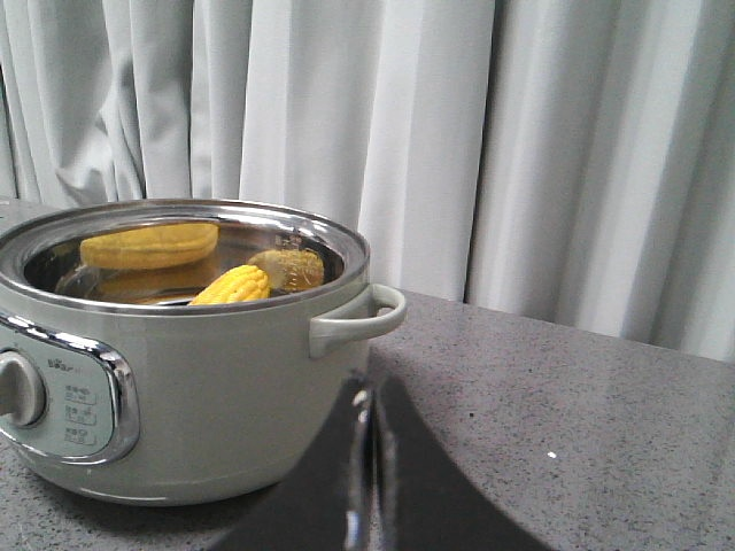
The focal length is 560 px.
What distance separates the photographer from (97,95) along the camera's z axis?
2.958ft

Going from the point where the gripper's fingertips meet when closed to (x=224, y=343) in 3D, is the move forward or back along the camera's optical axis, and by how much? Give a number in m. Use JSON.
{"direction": "forward", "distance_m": 0.171}

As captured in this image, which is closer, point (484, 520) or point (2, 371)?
point (484, 520)

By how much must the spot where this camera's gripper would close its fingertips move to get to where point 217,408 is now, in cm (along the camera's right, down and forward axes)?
(-8.2, 4.5, 18.2)

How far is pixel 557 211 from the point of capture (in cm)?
63.8

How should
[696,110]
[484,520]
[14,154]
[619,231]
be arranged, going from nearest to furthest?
[484,520] < [696,110] < [619,231] < [14,154]

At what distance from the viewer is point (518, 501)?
36.4 cm

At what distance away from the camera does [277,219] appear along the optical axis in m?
0.492

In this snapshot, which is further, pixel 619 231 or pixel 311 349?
pixel 619 231

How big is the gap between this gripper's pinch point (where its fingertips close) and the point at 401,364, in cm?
41.4

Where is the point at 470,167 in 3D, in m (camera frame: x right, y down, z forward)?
(0.112, -0.110, 0.641)

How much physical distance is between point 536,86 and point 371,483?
22.16 inches

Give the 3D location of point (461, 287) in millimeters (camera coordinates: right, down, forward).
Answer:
(109, 29, 689)

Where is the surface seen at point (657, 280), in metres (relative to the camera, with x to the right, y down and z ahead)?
(0.312, 0.019, 0.620)

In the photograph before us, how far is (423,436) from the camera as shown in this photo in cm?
8.9

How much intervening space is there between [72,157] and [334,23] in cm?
49.1

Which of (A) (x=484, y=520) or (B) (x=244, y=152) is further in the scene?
(B) (x=244, y=152)

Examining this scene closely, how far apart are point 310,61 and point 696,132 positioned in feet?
1.412

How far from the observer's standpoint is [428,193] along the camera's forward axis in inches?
25.77

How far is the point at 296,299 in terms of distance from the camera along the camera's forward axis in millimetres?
304

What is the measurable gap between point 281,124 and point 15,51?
1.555 ft

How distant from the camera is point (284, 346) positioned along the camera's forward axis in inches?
12.04

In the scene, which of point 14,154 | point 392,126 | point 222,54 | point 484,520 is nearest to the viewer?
point 484,520

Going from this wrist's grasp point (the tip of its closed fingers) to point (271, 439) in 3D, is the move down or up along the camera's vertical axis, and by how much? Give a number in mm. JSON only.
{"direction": "down", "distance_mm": 68}

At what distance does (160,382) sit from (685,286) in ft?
1.851

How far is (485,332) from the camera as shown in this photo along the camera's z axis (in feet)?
1.987

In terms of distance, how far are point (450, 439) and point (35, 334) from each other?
0.925 ft
